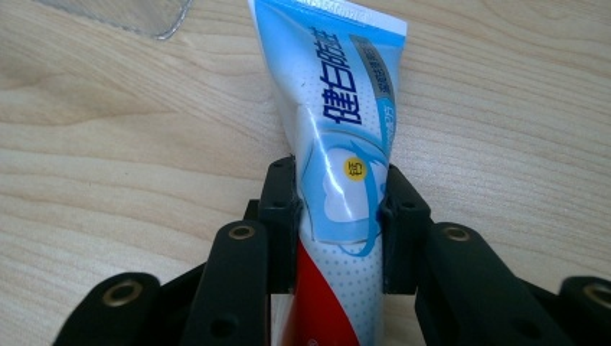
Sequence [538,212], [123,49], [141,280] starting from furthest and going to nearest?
1. [123,49]
2. [538,212]
3. [141,280]

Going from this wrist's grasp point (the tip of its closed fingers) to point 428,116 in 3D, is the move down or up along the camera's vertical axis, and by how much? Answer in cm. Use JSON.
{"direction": "up", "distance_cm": 3.1}

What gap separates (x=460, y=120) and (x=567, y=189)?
0.148ft

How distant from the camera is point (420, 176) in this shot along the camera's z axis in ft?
0.383

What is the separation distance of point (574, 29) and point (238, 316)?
0.167 metres

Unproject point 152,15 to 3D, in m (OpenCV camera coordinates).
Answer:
(-0.059, -0.062, 0.121)

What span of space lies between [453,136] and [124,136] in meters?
0.130

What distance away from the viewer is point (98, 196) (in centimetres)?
12.0

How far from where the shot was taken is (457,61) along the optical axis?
0.127 meters

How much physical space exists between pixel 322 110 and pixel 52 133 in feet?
0.382

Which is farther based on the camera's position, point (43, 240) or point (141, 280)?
point (43, 240)

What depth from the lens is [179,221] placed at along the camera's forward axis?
0.116 metres

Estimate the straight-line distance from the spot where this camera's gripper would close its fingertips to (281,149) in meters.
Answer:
0.027

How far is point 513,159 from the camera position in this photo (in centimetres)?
11.7

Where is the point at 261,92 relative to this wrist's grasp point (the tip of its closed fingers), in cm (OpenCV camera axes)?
(-2.6, -4.1, 1.5)

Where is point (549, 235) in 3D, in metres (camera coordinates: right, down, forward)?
(0.087, 0.022, 0.110)

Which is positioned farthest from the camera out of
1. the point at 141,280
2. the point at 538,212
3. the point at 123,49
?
the point at 123,49

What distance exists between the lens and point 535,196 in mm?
114

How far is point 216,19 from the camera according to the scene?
136 millimetres

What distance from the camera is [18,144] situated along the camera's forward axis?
0.126m

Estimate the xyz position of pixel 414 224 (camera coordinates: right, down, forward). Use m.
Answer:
(0.027, 0.012, 0.077)

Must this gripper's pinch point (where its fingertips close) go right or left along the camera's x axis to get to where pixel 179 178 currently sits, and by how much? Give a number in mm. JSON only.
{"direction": "left", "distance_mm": 57}

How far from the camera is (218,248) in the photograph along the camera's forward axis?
0.222 feet

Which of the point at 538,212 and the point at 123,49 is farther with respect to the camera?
the point at 123,49

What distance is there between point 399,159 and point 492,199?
0.118ft

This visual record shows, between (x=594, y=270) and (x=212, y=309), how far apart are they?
0.421 feet
